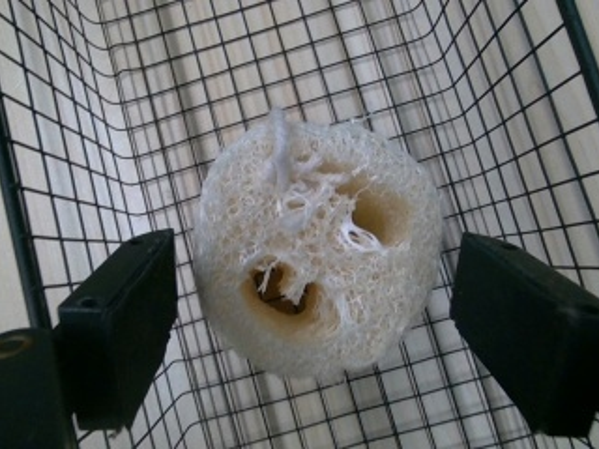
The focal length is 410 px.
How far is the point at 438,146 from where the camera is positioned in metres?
0.178

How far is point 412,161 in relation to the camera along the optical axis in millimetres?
94

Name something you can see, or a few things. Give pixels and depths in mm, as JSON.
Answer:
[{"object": "pale loofah sponge", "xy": [319, 247], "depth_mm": 93}]

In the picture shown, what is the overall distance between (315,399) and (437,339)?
0.056 metres

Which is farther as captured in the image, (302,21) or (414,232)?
(302,21)

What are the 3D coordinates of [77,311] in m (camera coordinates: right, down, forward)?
(-0.035, 0.014, 0.061)

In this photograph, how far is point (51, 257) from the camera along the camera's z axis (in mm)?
176

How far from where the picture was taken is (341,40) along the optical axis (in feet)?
0.595

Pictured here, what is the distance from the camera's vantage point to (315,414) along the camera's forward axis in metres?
0.170

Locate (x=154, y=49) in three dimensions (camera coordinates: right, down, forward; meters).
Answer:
(-0.067, -0.080, 0.182)

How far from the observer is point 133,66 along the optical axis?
0.182 m

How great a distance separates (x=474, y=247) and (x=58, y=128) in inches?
7.15

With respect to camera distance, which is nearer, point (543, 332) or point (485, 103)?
point (543, 332)

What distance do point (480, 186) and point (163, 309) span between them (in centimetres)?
14.4

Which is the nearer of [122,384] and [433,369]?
[122,384]

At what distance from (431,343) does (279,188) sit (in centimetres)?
11.7

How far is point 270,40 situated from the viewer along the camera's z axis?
18.2 cm

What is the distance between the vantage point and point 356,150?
0.089 m
